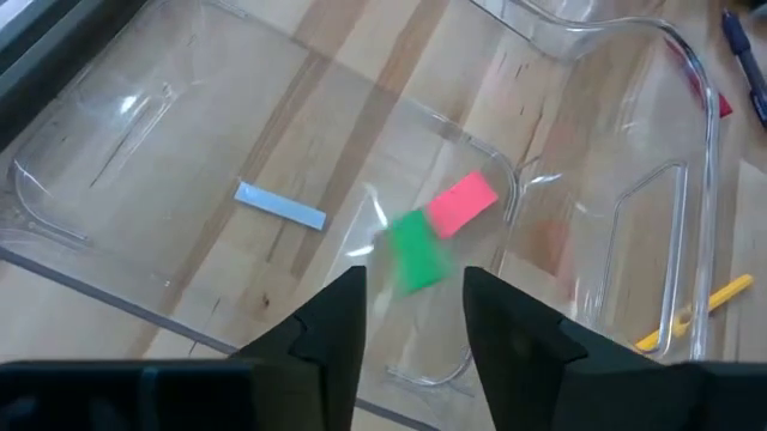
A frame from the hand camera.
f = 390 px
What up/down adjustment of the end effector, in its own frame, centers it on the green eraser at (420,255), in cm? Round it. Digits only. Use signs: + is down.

3

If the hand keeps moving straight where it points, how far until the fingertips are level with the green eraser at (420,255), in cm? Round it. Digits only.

9

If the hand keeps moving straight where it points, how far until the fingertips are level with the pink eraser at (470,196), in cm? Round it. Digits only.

11

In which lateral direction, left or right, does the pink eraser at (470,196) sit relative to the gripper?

right

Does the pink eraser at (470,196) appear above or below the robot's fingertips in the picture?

Above.

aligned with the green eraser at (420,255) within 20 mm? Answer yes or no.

No.

